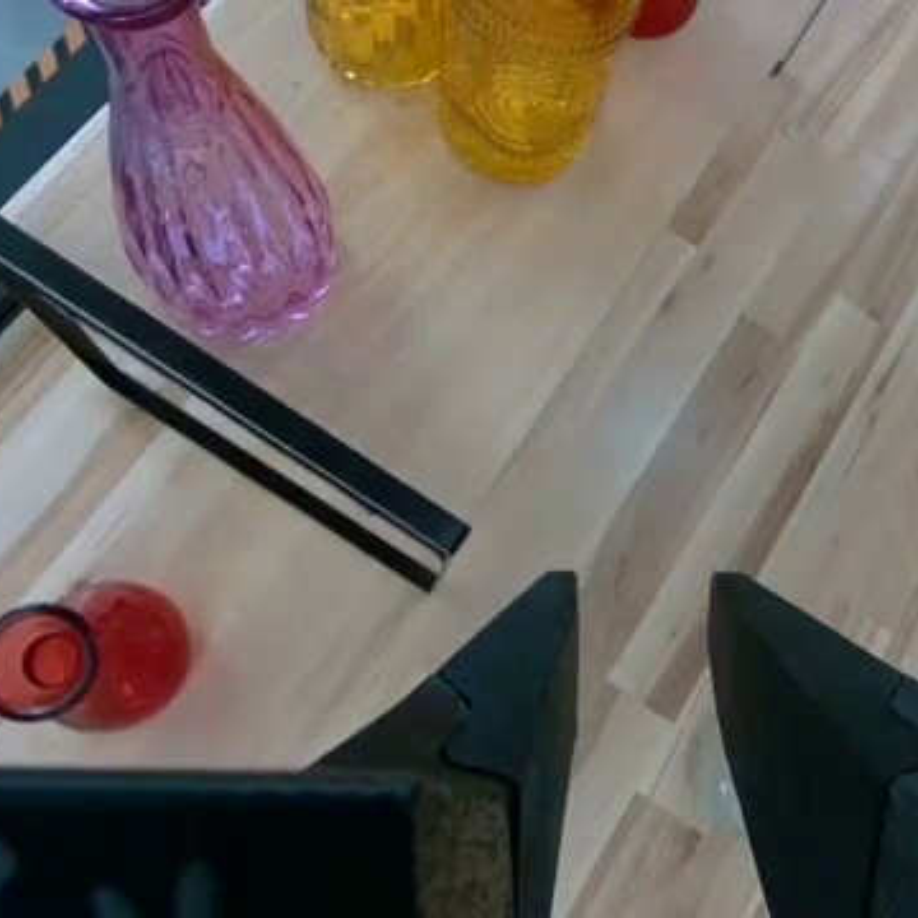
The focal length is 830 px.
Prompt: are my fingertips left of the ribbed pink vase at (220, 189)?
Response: no

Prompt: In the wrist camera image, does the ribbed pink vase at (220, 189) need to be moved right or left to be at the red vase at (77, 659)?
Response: left

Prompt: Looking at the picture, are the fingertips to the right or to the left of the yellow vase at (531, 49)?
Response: right

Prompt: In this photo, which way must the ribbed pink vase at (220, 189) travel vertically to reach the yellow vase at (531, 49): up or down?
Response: up

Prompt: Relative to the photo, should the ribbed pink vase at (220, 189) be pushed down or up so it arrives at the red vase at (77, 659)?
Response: down

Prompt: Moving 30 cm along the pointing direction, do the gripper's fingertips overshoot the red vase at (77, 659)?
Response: yes

